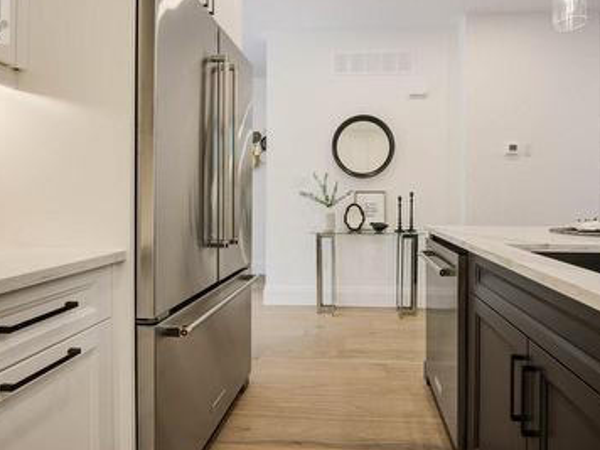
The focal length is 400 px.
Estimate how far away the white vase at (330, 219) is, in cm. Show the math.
Edges: (330, 208), (329, 233)
Physical span ≈ 23.7 cm
Span in the image = √((330 − 329)² + (233 − 208)²) = 25 px
Distance from the camera = focal length × physical span ÷ span in the image = 400 × 23.7 ÷ 25 = 379.2 cm
